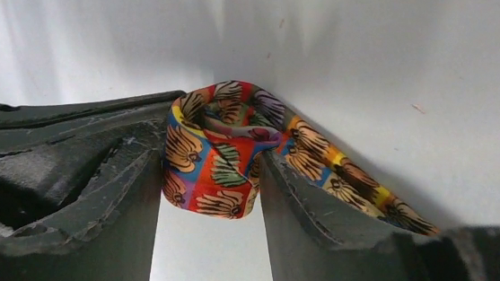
lateral offset of the fabric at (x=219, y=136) from the gripper fingers, in m?
right: 0.004
